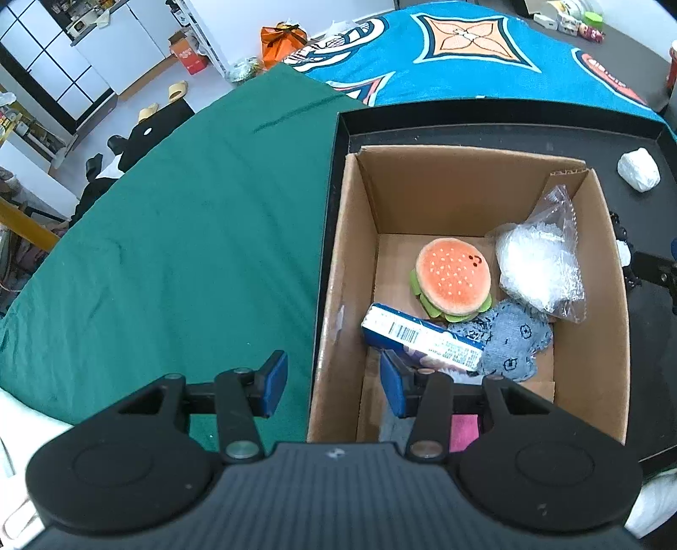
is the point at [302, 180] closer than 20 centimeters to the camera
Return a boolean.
False
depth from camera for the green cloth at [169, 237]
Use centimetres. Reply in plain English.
The distance between the lens and the green cloth at [169, 237] is 35.5 centimeters.
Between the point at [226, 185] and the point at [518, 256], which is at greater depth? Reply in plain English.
In terms of distance to the camera, between the point at [226, 185] and the point at [518, 256] the larger belongs to the point at [226, 185].
